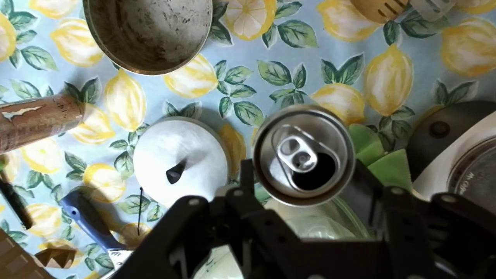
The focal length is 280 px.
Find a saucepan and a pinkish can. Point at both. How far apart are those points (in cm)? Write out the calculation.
Saucepan: at (151, 30), depth ≈ 40.6 cm
Pinkish can: at (38, 122), depth ≈ 37.2 cm
Difference in the image plane ≈ 19.0 cm
Depth difference = 40.6 - 37.2 = 3.4 cm
Straight-line distance = sqrt(difference in the image plane^2 + depth difference^2) = sqrt(19.0^2 + 3.4^2) = 19.3 cm
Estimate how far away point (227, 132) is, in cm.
43.7
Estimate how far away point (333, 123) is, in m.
0.156
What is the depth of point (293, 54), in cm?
39.6
